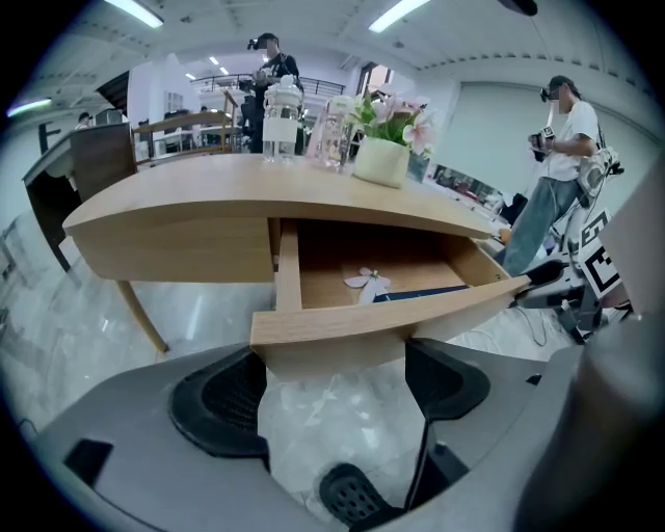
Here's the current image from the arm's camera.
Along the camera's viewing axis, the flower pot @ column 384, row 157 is 22.6 cm out.
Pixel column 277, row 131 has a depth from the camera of 26.8 cm.
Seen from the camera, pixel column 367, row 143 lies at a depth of 23.1 cm.
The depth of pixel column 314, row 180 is 18.9 cm.
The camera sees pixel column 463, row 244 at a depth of 26.4 cm.
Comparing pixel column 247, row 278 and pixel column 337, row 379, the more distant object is pixel column 337, row 379.
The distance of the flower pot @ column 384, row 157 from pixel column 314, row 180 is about 13.6 cm.
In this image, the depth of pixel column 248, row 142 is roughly 260.8 cm.
